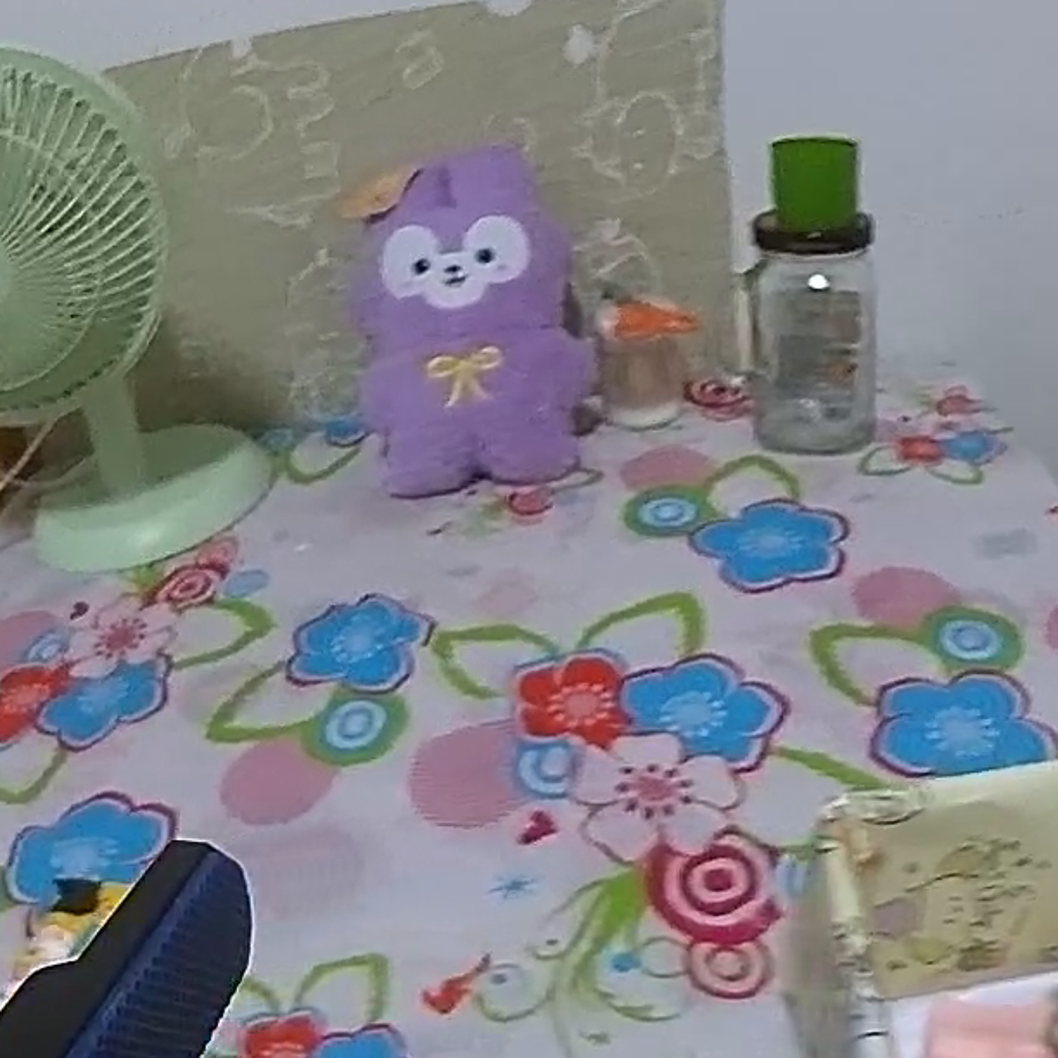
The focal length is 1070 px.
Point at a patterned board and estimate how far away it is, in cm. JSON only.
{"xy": [640, 68], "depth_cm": 66.1}
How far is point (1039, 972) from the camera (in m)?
0.303
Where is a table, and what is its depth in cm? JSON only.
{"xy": [502, 759], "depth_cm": 43.7}
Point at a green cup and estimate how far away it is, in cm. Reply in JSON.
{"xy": [813, 180], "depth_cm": 57.9}
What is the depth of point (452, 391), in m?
0.618
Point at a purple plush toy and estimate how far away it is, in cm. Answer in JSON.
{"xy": [476, 344], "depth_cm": 61.9}
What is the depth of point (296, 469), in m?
0.692
